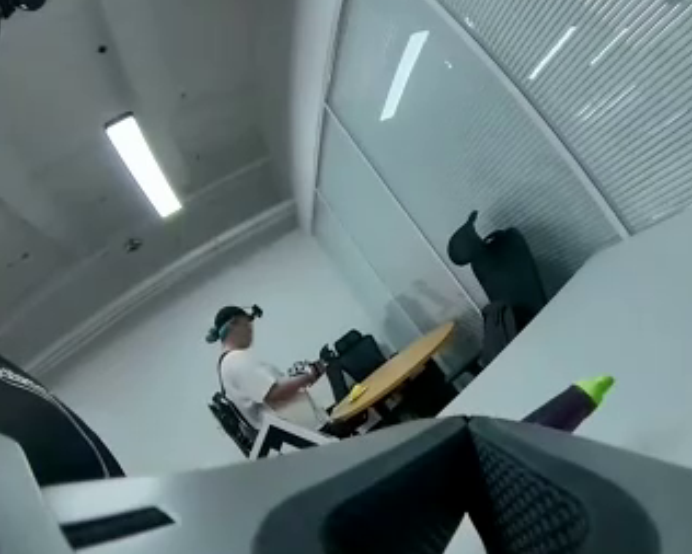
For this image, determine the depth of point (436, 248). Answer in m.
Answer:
The z-distance from the camera to point (436, 248) is 1.97 metres.
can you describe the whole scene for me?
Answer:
it's a tilted wide-angle view of a room with pale walls, a bright ceiling light and a glass partition along one side. a person wearing headgear sits near a round wooden table, with black chairs around. in the foreground there's a white surface, dark gripper fingers and a dark purple object with a bright green tip.
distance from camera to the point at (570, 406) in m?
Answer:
The point at (570, 406) is at a depth of 0.22 metres.
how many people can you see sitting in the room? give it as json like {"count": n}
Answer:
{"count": 1}
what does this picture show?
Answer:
a tilted view from a gripper in an office-like room, with someone in a white t-shirt and dark cap sitting by a round wooden table.
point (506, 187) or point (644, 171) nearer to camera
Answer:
In the depth comparison of point (506, 187) and point (644, 171), the closer one is point (644, 171).
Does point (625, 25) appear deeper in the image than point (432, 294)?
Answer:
no
